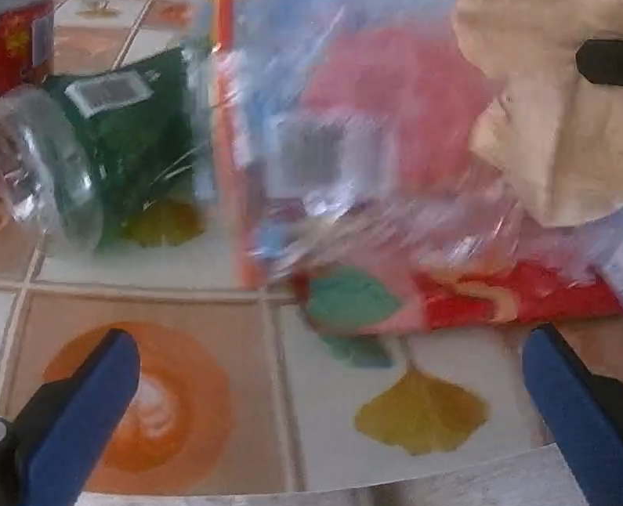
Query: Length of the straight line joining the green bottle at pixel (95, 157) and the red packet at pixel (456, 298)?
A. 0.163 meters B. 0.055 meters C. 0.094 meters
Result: A. 0.163 meters
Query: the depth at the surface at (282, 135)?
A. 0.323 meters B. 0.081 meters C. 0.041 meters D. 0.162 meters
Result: D. 0.162 meters
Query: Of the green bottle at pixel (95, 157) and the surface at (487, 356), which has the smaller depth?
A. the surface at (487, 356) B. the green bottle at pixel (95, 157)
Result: B. the green bottle at pixel (95, 157)
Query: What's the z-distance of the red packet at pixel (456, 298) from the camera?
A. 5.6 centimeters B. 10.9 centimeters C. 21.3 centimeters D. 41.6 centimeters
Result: C. 21.3 centimeters
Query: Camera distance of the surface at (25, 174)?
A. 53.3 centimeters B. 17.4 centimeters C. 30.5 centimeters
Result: B. 17.4 centimeters
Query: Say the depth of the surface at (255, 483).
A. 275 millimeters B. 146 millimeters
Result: B. 146 millimeters
